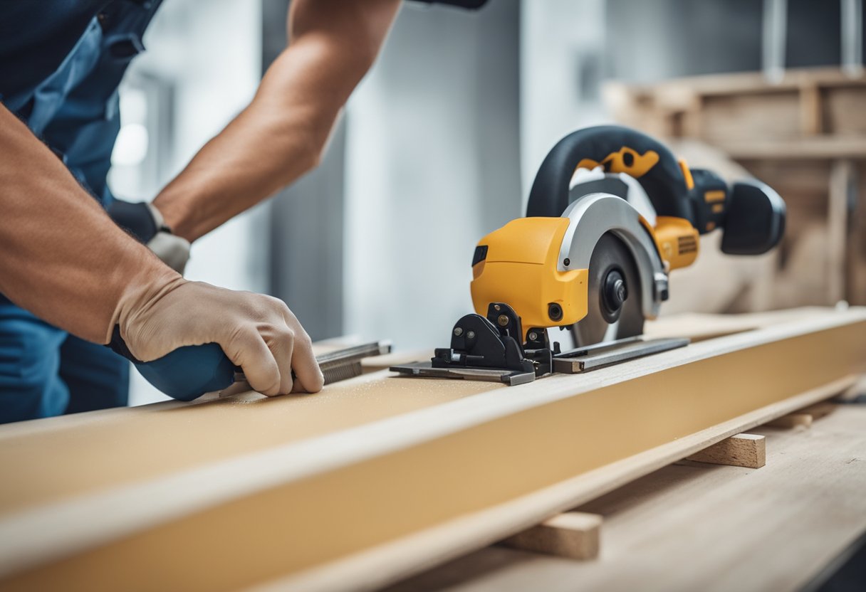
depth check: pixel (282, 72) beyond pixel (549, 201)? Yes
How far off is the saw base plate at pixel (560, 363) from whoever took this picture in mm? 1034 mm
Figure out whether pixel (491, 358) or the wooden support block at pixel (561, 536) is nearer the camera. The wooden support block at pixel (561, 536)
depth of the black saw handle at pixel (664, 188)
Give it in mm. 1266 mm
